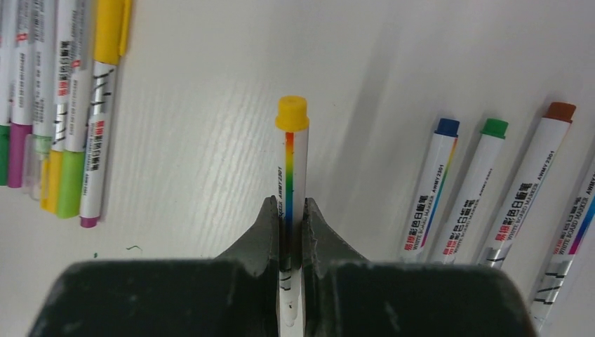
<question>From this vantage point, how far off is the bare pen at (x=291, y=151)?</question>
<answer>9.1cm</answer>
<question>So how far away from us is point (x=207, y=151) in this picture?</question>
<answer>17.0cm</answer>
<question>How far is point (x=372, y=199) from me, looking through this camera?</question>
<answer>15.9cm</answer>
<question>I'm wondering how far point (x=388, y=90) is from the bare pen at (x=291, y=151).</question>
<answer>8.0cm</answer>
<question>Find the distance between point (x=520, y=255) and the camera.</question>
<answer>15.1cm</answer>
